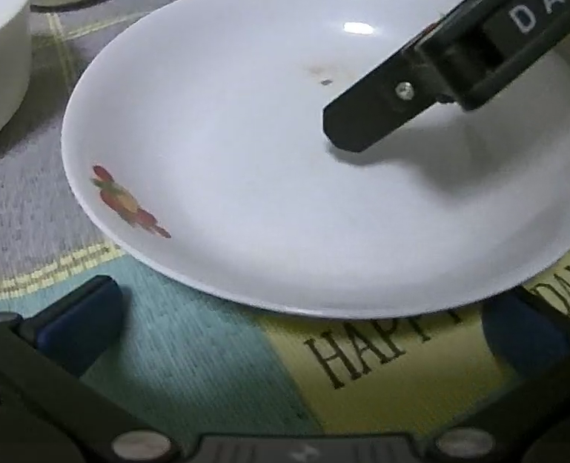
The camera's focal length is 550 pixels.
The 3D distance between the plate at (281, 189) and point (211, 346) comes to 2.3 in.
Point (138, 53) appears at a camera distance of 7.8 in.
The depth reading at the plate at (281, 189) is 7.1 in.
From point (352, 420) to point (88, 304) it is 2.7 in.
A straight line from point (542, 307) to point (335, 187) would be 3.3 in long.
